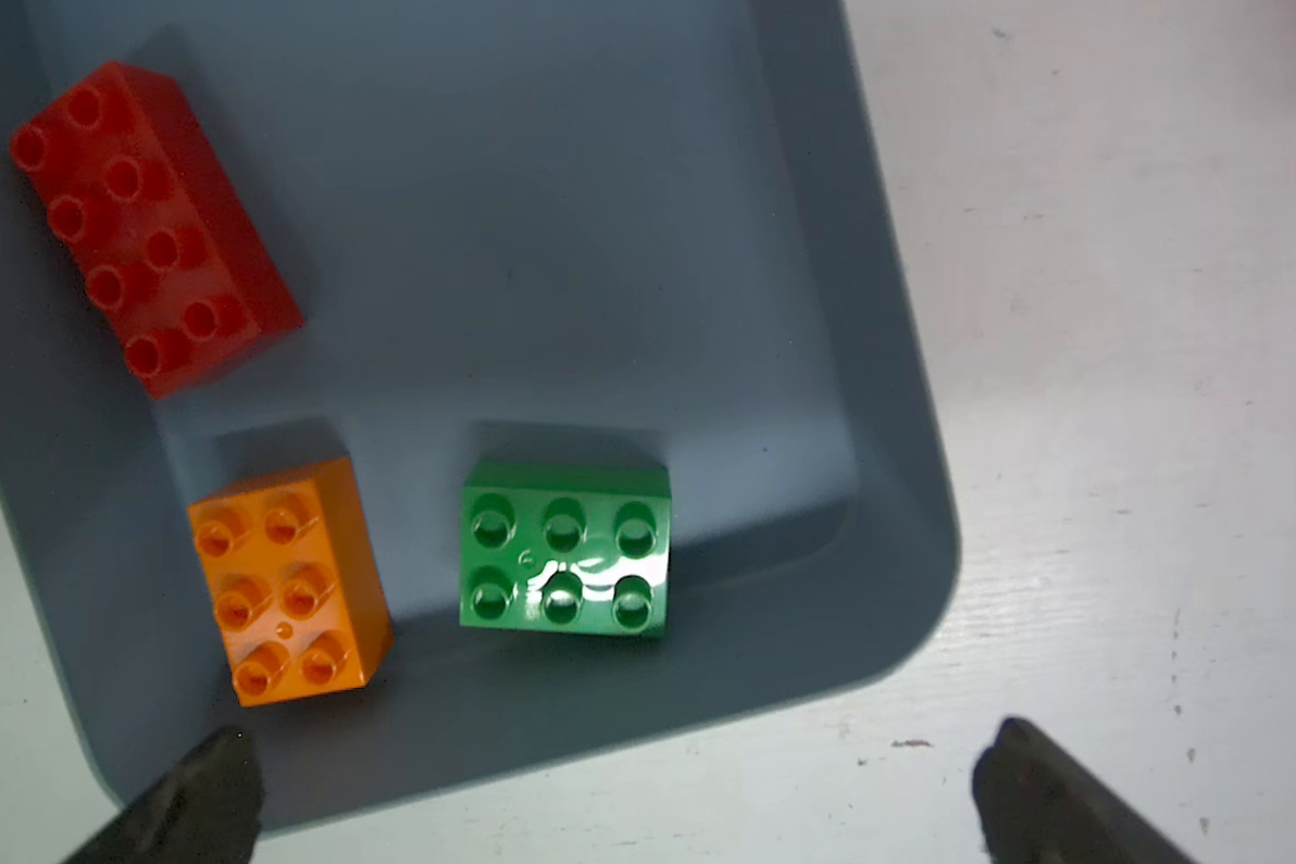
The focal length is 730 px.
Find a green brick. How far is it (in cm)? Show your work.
Position in the image: (568, 534)
Edges: (461, 543), (668, 555)
Apparent size = √((668 − 461)² + (555 − 543)²) = 207 px
Physical size ≈ 4.6 cm
Depth = focal length × physical size ÷ apparent size = 730 × 4.6 ÷ 207 = 16.2 cm
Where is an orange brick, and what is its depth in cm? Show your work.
Position in the image: (285, 552)
Edges: (266, 477), (320, 693)
Apparent size = √((320 − 266)² + (693 − 477)²) = 223 px
Physical size ≈ 4.9 cm
Depth = focal length × physical size ÷ apparent size = 730 × 4.9 ÷ 223 = 16.0 cm
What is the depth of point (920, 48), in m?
0.172
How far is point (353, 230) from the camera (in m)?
0.181
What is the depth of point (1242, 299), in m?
0.175
